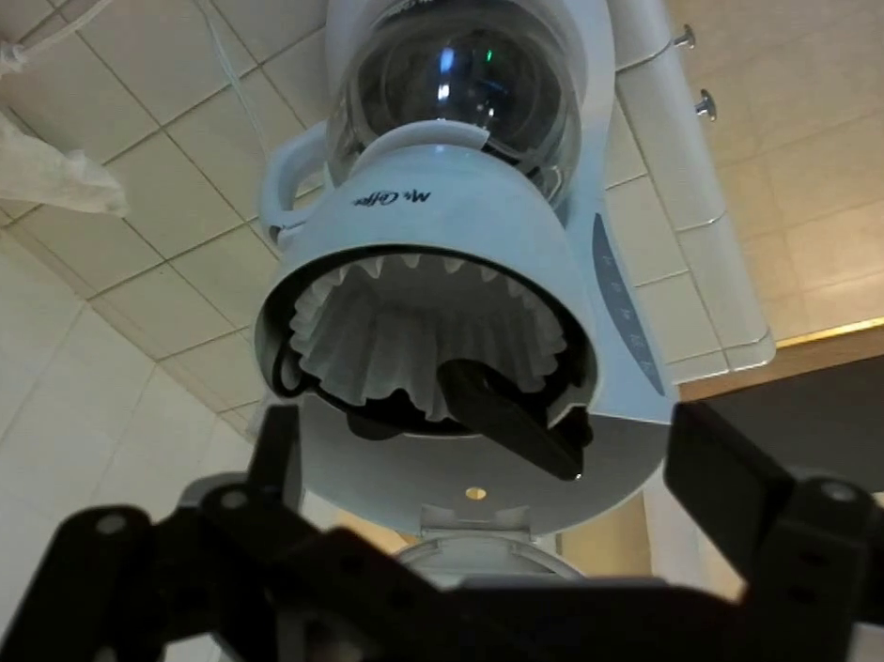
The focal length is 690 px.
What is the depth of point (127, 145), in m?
0.601
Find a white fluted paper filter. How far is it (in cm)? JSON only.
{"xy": [403, 313], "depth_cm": 36.3}
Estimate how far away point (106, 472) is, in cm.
74.1
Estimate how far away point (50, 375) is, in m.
0.715
